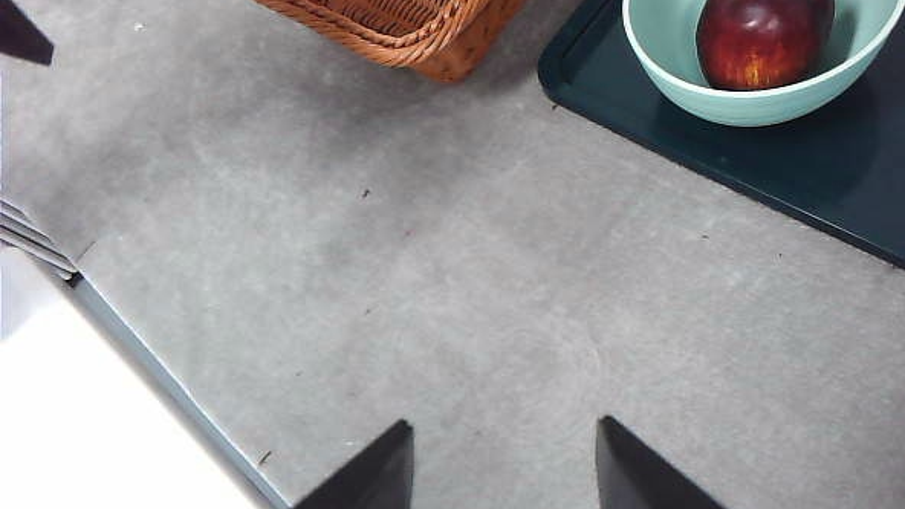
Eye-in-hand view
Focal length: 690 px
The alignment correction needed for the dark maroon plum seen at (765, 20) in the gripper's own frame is 11.3 cm right and 6.7 cm up.
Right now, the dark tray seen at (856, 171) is 26.4 cm from the gripper tips.
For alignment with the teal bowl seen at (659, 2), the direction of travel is right.
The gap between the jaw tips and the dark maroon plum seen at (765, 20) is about 25.0 cm.
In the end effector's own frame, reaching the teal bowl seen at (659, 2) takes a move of 7.8 cm right, 7.5 cm up and 26.4 cm forward.
